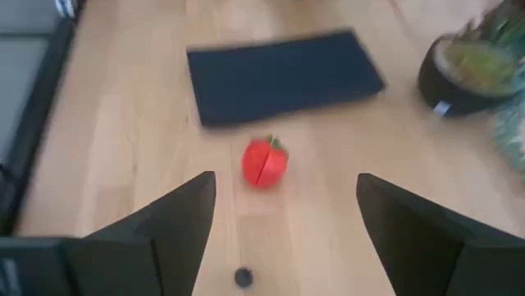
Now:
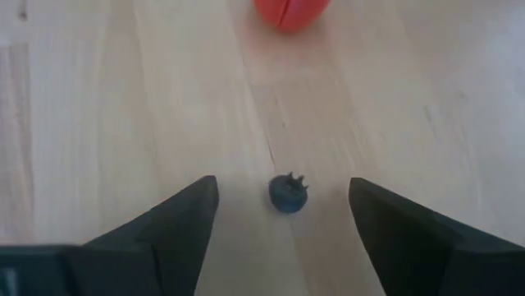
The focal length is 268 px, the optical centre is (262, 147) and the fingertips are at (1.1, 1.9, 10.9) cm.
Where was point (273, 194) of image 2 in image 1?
[237, 279]
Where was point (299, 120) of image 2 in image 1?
[258, 238]
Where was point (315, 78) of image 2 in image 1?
[271, 216]
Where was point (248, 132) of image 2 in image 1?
[231, 243]
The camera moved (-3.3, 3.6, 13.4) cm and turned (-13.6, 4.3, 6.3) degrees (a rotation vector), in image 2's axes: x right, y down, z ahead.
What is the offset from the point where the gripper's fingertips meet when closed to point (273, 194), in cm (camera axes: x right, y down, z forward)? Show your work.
Same point in image 1: (237, 279)
Lens distortion: small
Without the rotation = (237, 279) rotated by (13.6, -4.3, -6.3) degrees = (230, 211)
Parallax in x = 230 - 273 = -43 px
Pixels from centre = 230 - 262 = -32 px
Depth = (focal length * move right - pixels from centre * move ahead) / parallax = (268 * (-3.3) - (-32) * 13.4) / (-43) = (-884.4 - (-428.8)) / (-43) = -455.6 / (-43) = 10.6 cm
Right of the camera = (x - centre x) * depth / focal length = (273 - 262) * 10.6 / 268 = 0.4 cm
Down from the camera = (y - centre y) * depth / focal length = (194 - 147) * 10.6 / 268 = 1.9 cm
From the fingertips = (right, down, depth) - fingertips = (0.4, 1.9, 10.6) - (1.1, 1.9, 10.9) = (-0.7, 0.0, -0.3) cm
Would the fingertips close on that exact spot? yes
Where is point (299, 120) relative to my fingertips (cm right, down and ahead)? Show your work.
Same point in image 1: (258, 238)
Lens distortion: small
Without the rotation = (258, 238) rotated by (13.6, -4.3, -6.3) degrees = (245, 172)
Parallax in x = 245 - 299 = -54 px
Pixels from centre = 245 - 262 = -17 px
Depth = (focal length * move right - pixels from centre * move ahead) / parallax = (268 * (-3.3) - (-17) * 13.4) / (-54) = (-884.4 - (-227.8)) / (-54) = -656.6 / (-54) = 12.2 cm
Right of the camera = (x - centre x) * depth / focal length = (299 - 262) * 12.2 / 268 = 1.7 cm
Down from the camera = (y - centre y) * depth / focal length = (120 - 147) * 12.2 / 268 = -1.2 cm
From the fingertips = (right, down, depth) - fingertips = (1.7, -1.2, 12.2) - (1.1, 1.9, 10.9) = (0.6, -3.1, 1.3) cm
Would the fingertips close on that exact spot? no
